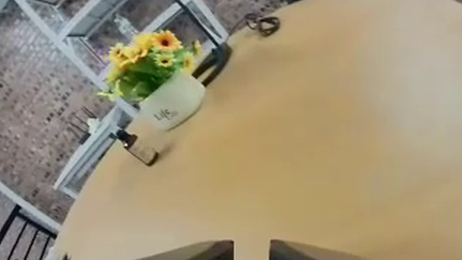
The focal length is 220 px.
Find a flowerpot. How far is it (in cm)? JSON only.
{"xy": [176, 101], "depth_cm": 39.3}
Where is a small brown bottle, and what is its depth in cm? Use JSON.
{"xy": [146, 155], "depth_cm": 36.1}
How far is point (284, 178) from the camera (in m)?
0.18
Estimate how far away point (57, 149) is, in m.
2.05
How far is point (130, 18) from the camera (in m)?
1.86
